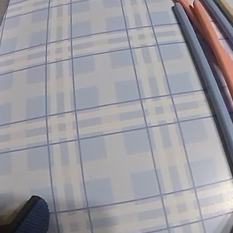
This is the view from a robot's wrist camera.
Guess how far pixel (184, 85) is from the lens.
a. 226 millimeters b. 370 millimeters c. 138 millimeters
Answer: c.
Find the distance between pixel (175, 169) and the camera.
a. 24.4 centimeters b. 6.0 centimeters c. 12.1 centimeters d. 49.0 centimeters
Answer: c.
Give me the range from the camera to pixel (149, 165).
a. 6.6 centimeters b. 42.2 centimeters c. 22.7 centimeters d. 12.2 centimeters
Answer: d.
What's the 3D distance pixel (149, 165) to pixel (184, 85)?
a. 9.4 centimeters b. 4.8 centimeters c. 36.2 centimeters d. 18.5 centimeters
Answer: b.
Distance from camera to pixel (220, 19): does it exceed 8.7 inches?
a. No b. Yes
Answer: a.
